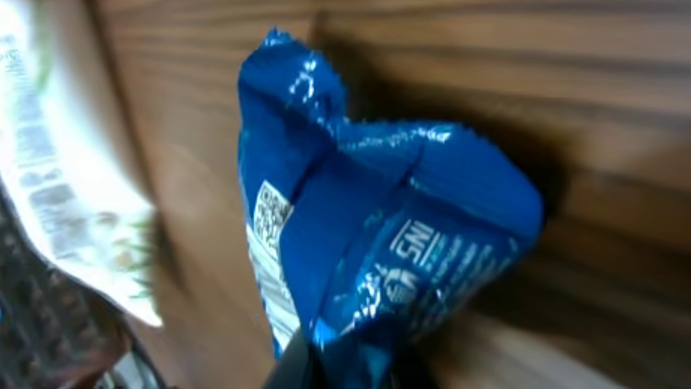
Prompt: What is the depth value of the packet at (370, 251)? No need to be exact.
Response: approximately 7 cm

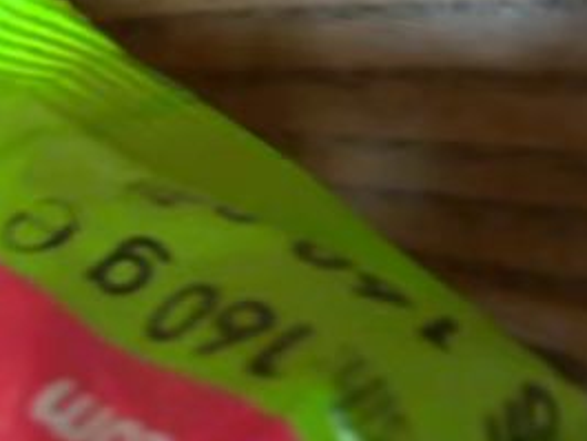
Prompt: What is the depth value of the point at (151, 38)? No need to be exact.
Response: approximately 10 cm

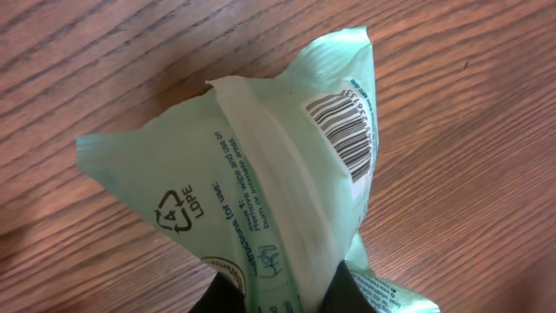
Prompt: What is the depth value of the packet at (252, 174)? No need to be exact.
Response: approximately 7 cm

